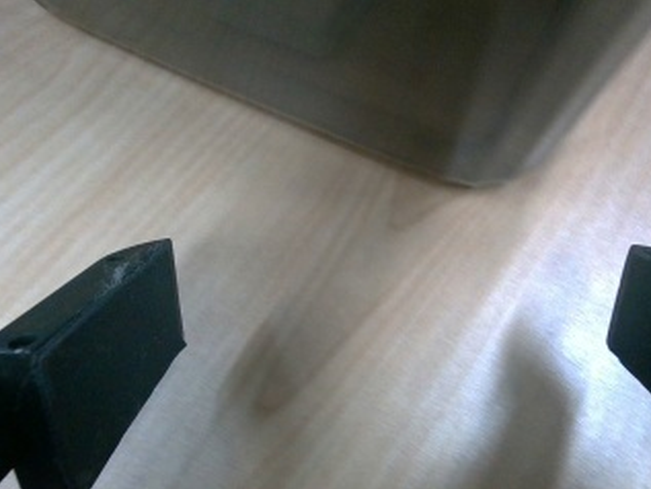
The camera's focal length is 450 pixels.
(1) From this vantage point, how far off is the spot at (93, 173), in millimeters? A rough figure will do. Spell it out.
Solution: one hundred forty-one millimetres
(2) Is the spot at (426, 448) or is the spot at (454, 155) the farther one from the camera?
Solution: the spot at (454, 155)
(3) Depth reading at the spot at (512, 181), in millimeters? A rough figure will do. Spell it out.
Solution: one hundred twenty-nine millimetres
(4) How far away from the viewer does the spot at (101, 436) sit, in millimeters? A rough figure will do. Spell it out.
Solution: sixty-seven millimetres
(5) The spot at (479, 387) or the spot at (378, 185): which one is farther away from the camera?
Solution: the spot at (378, 185)
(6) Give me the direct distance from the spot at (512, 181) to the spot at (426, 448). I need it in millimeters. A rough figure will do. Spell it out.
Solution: seventy-nine millimetres
